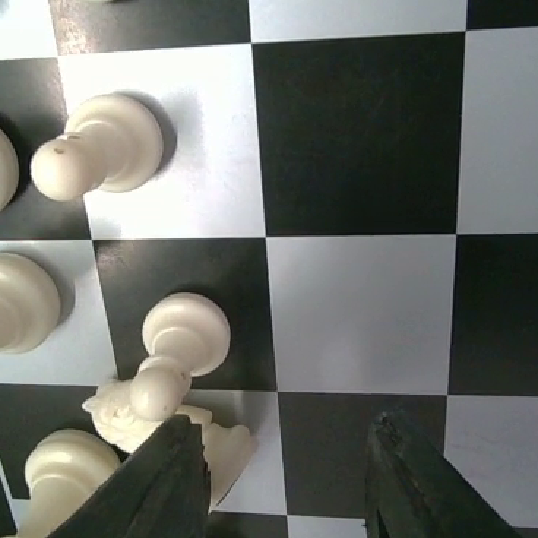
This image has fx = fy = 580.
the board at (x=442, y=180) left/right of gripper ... right
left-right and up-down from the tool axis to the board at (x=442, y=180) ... 25 millimetres to the right; 41 millimetres up
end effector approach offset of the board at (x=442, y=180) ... 15 millimetres
